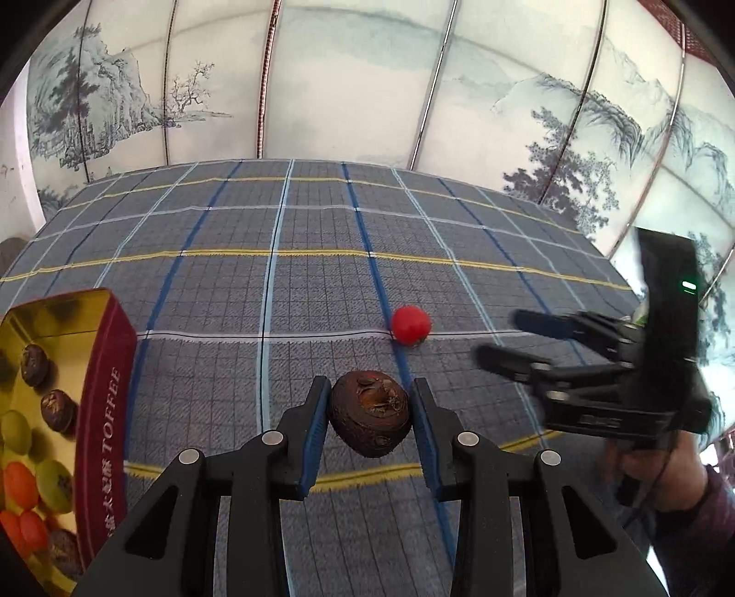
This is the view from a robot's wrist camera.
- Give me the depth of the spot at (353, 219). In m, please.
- I'd estimate 0.351 meters.
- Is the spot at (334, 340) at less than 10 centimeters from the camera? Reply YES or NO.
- NO.
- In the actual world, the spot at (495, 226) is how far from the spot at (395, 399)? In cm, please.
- Approximately 43.4 centimeters.
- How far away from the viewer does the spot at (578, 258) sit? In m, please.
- Looks like 0.455 meters.
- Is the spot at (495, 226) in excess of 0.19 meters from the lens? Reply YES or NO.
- YES.
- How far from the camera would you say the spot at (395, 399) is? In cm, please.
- That's 10.5 centimeters.
